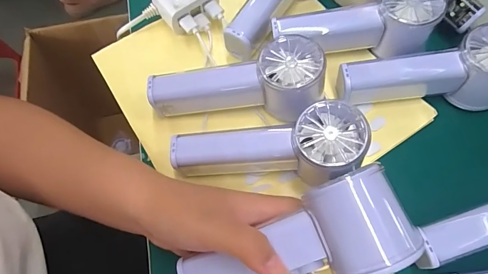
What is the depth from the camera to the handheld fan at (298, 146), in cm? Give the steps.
Edges: (176, 171), (370, 126)
Real span across the view ≈ 15.7 cm
Span in pixels = √((370 − 176)² + (171 − 126)²) = 199 px
Focal length ≈ 340 px
Distance from the camera = focal length × real span ÷ span in pixels = 340 × 15.7 ÷ 199 = 26.8 cm
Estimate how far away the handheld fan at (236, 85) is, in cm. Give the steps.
Edges: (147, 79), (324, 78)
Real span across the view ≈ 15.5 cm
Span in pixels = √((324 − 147)² + (79 − 78)²) = 177 px
Distance from the camera = focal length × real span ÷ span in pixels = 340 × 15.5 ÷ 177 = 29.8 cm
